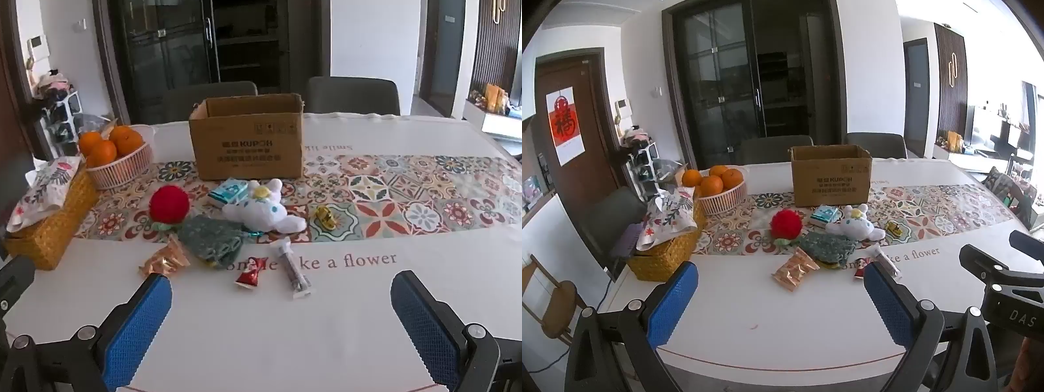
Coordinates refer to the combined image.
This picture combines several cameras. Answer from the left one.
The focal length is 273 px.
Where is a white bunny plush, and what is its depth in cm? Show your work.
Location: (261, 210)
Endpoints: (262, 232), (267, 182)
Apparent size = √((267 - 262)² + (232 - 182)²) = 50 px
Real size ≈ 8.8 cm
Depth = focal length · real size / apparent size = 273 · 8.8 / 50 = 48.0 cm
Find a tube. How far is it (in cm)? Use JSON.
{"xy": [294, 272], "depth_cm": 38.5}
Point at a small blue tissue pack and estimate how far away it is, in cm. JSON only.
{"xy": [233, 191], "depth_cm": 52.6}
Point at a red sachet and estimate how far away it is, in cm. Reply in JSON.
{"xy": [250, 273], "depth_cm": 38.4}
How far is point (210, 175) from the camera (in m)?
0.593
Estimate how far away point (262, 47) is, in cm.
280.4
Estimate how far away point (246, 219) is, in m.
0.451
